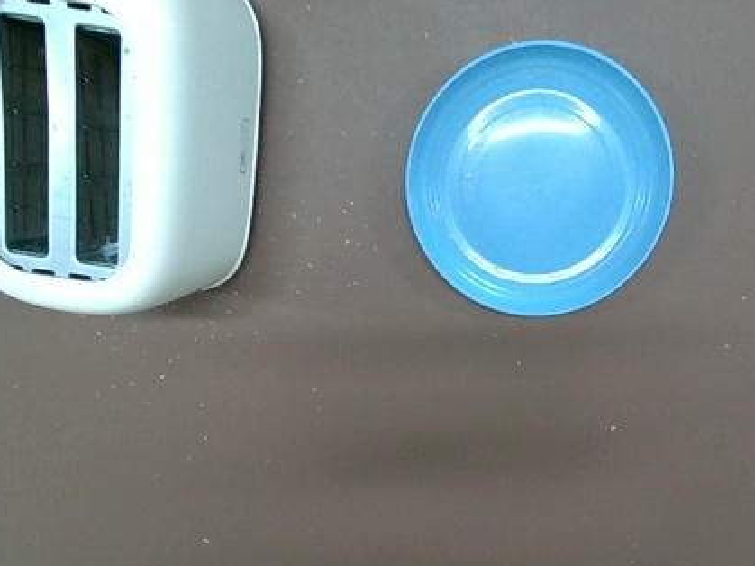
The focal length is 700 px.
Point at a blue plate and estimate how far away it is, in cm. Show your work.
Location: (541, 173)
Endpoints: (539, 42), (539, 314)
Apparent size = 314 − 42 = 272 px
True size ≈ 19.6 cm
Depth = focal length × true size ÷ apparent size = 700 × 19.6 ÷ 272 = 50.4 cm
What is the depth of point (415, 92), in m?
0.525
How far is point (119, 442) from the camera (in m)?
0.615
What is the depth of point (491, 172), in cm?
53.4
